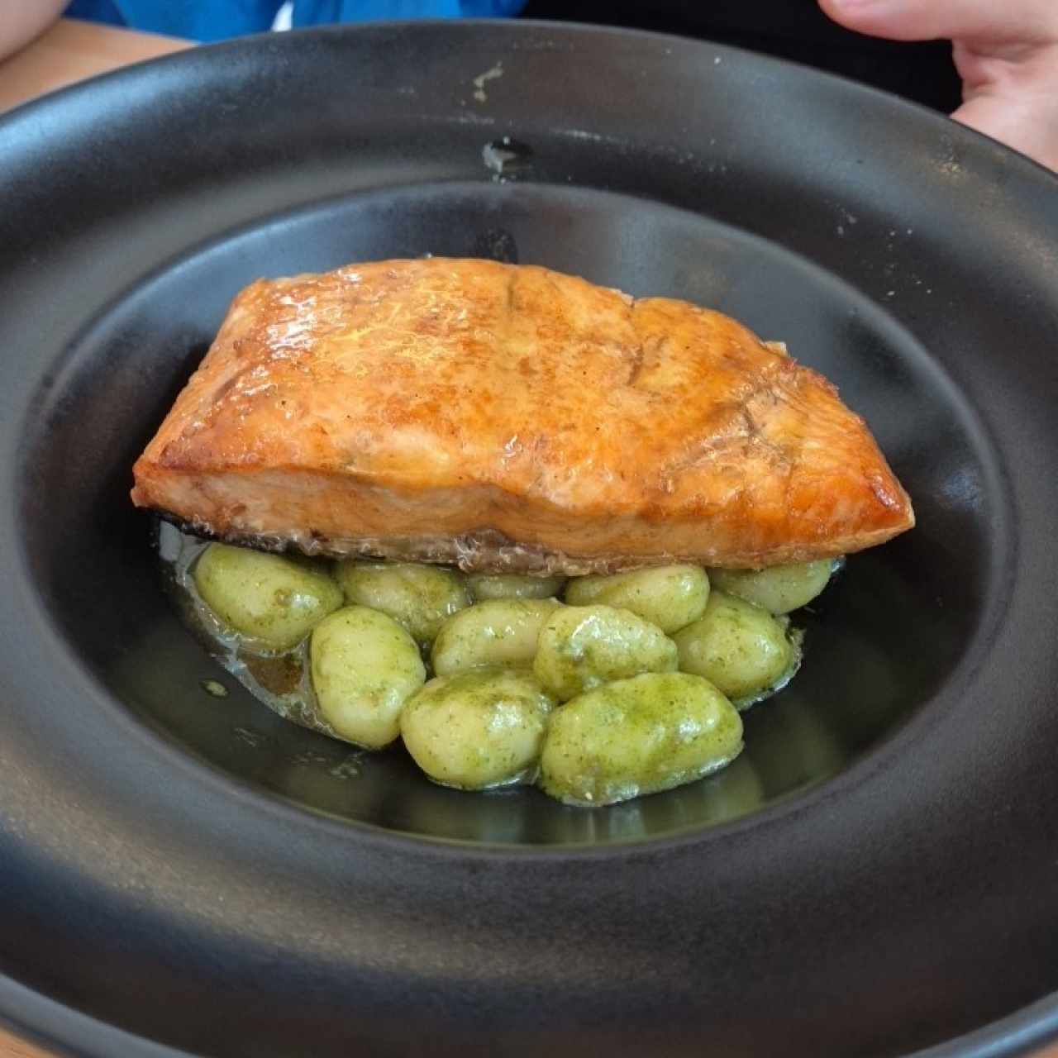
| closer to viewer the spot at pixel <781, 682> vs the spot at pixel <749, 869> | The spot at pixel <749, 869> |
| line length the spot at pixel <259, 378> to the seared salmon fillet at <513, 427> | 5 centimeters |
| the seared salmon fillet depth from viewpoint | 33 centimeters |
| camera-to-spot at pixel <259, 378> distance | 33 centimeters |
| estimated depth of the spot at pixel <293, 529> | 34 centimeters |
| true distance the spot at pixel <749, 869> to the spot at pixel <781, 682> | 7 centimeters |
